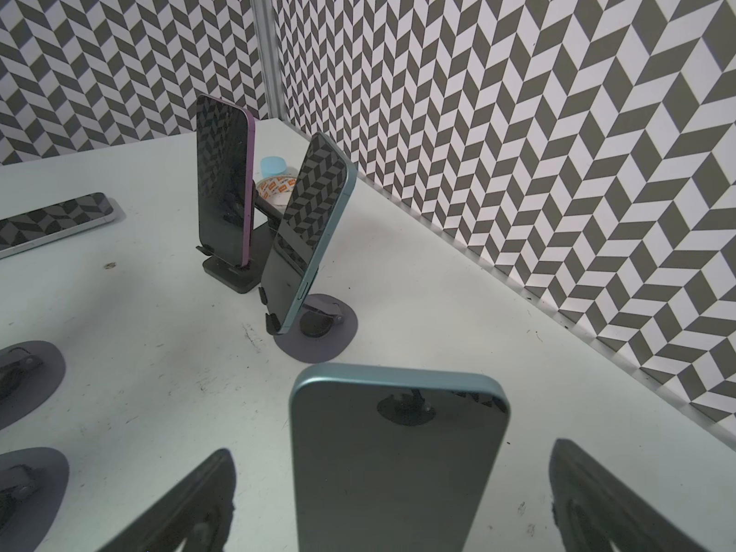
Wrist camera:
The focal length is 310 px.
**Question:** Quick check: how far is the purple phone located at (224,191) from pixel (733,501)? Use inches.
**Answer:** Approximately 20.1 inches.

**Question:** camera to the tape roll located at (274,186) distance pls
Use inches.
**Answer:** I'd estimate 18.9 inches.

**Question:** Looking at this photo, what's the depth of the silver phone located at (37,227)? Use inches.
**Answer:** Roughly 15.7 inches.

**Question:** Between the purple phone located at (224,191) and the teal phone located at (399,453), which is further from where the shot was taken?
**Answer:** Looks like the purple phone.

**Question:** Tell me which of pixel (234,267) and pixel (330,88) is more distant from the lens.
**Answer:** It would be pixel (330,88).

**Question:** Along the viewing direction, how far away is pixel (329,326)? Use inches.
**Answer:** Estimated at 12.8 inches.

